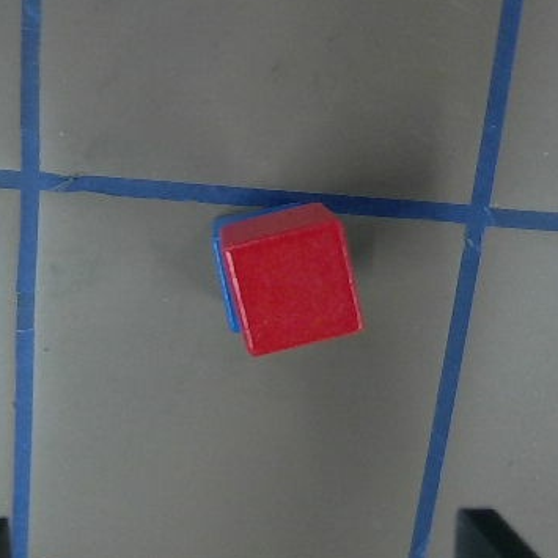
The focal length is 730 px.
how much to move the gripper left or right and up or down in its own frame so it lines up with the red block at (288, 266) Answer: You'd move 3.4 centimeters right and 4.2 centimeters up.
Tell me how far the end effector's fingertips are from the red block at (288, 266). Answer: Looks like 15.4 centimeters.
